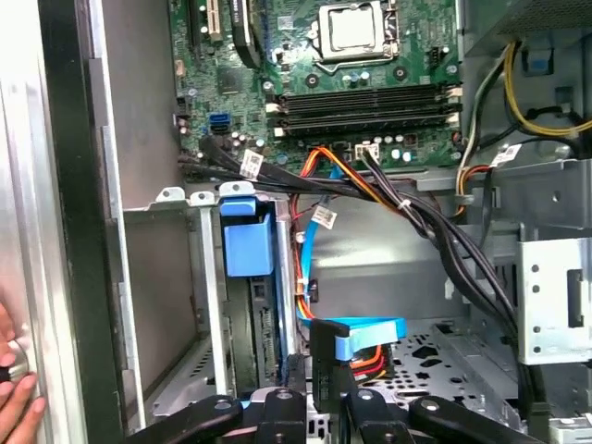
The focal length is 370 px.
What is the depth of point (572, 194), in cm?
18.3
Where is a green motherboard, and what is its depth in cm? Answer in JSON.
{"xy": [389, 101], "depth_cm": 30.6}
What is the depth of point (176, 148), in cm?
31.5
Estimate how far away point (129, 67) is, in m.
0.239
